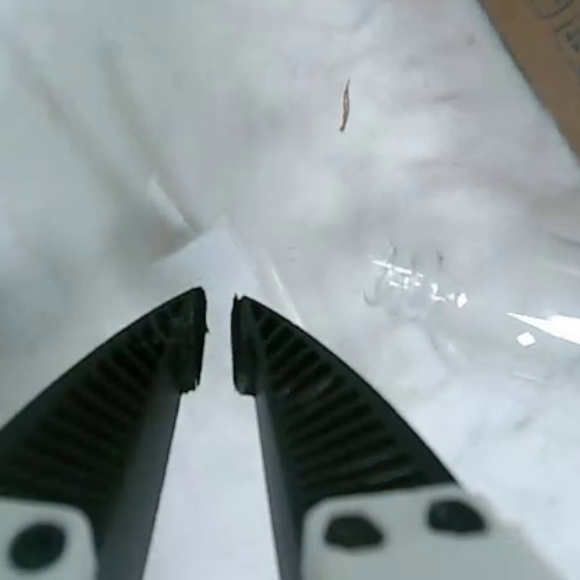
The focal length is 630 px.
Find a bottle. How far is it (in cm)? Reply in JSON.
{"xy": [555, 312], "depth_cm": 18.6}
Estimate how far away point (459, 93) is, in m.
0.187
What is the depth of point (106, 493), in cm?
8.5
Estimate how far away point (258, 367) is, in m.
0.121
